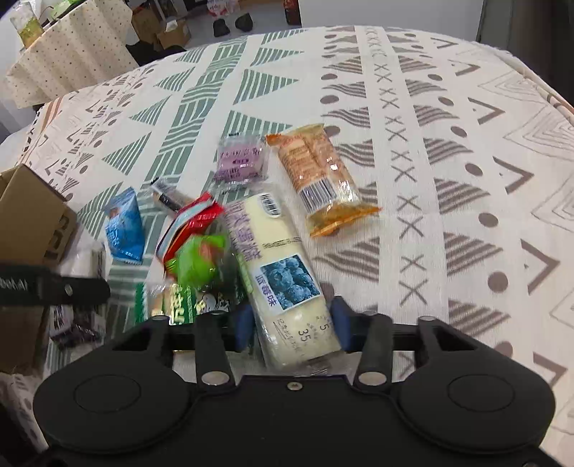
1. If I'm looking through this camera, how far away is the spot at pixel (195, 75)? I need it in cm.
33.0 cm.
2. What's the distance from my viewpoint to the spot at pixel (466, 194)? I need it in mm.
172 mm.
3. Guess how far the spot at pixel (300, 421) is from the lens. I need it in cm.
4.5 cm.
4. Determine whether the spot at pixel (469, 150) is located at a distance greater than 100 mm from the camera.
Yes.
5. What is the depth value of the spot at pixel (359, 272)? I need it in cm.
16.6 cm.
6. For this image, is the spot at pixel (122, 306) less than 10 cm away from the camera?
No.
